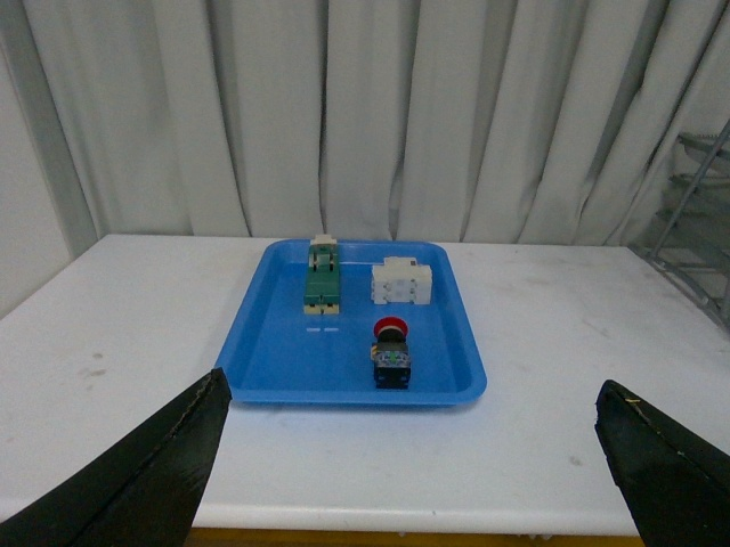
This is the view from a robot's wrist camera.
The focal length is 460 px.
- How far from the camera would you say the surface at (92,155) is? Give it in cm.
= 67.0
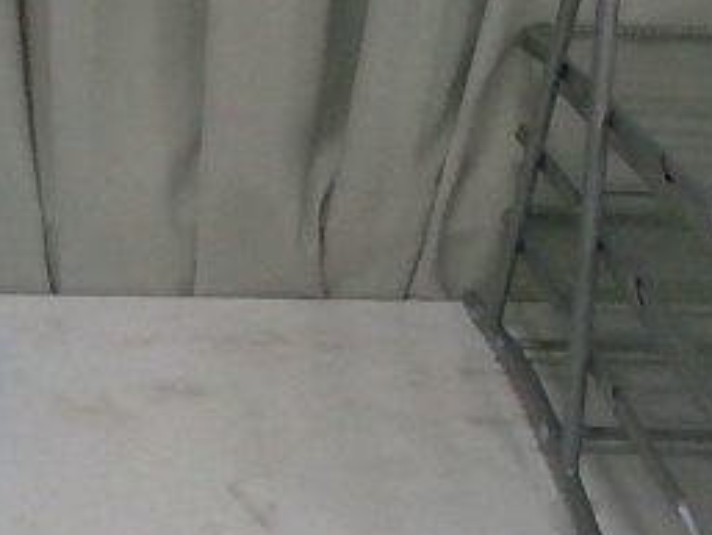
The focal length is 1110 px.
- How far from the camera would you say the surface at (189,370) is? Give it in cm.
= 66.2
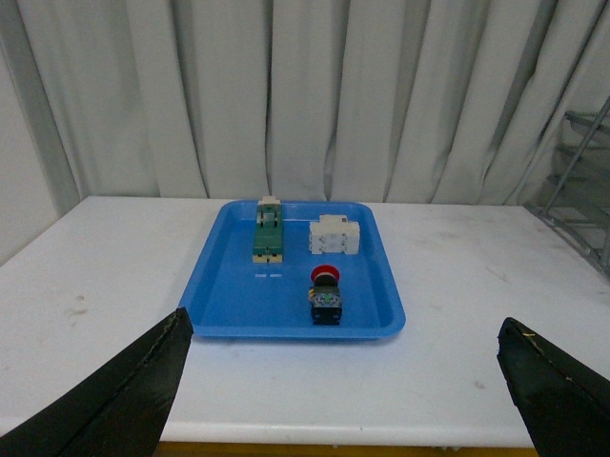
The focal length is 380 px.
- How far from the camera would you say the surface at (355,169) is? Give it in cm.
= 70.3
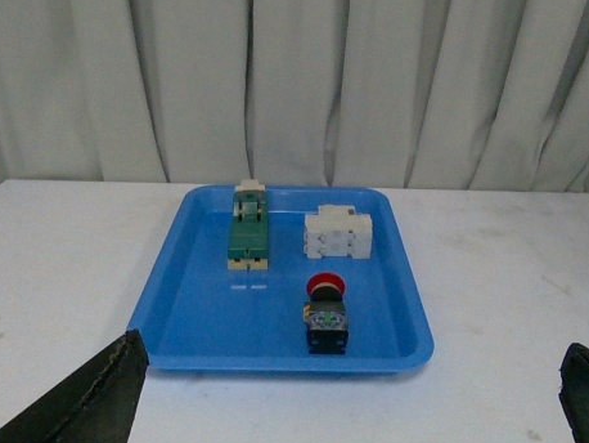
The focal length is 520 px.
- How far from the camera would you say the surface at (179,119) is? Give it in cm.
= 68.9
